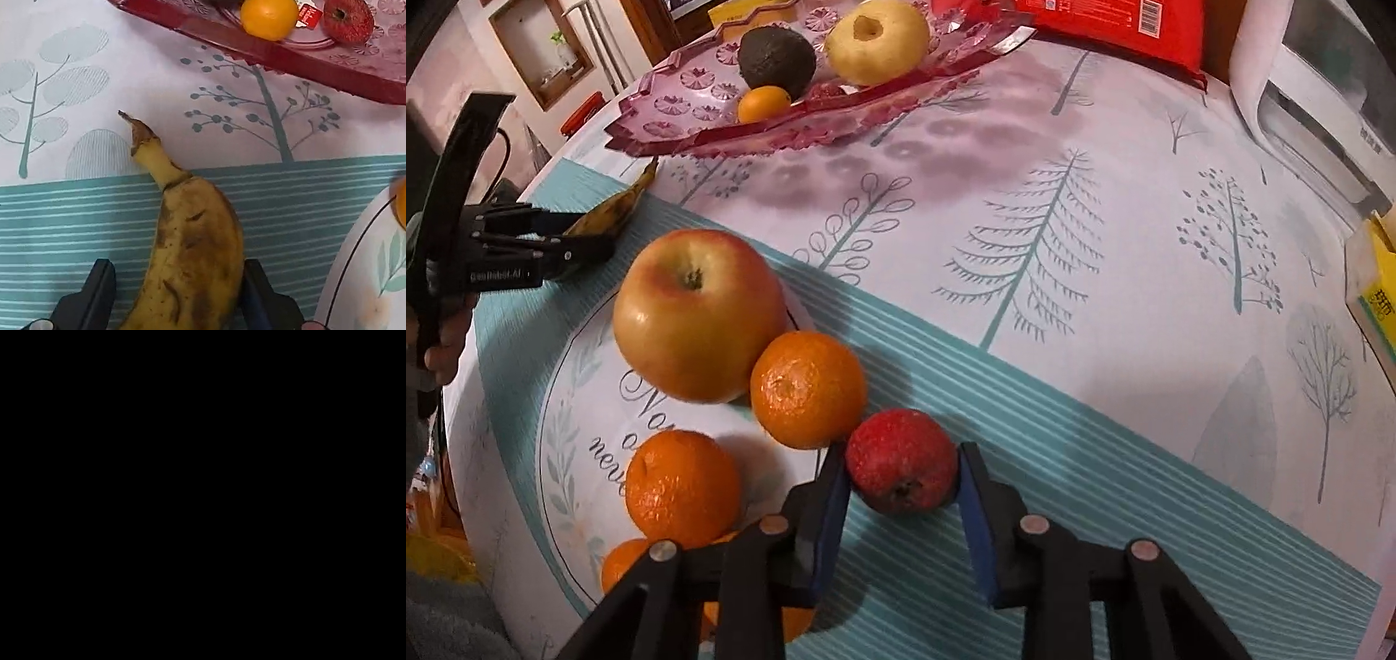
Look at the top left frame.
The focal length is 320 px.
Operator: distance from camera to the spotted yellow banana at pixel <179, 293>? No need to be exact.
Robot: The spotted yellow banana at pixel <179, 293> sits about 9cm away.
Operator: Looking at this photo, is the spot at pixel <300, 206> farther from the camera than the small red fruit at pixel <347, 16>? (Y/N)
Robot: N
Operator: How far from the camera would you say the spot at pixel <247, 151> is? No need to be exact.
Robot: 15cm.
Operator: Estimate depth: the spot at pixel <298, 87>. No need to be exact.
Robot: 17cm from the camera.
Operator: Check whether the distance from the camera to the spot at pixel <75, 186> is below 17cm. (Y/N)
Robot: Y
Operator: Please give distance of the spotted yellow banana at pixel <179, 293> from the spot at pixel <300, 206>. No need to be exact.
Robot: Around 8cm.
